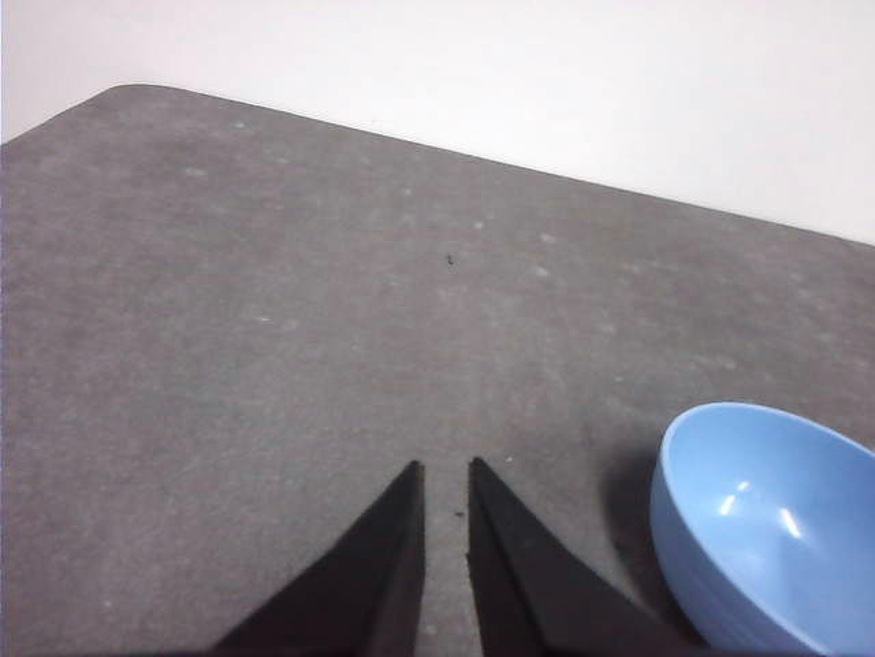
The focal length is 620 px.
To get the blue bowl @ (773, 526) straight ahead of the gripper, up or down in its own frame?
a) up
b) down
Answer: b)
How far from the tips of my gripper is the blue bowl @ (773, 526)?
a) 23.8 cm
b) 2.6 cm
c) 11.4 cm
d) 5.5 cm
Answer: a)
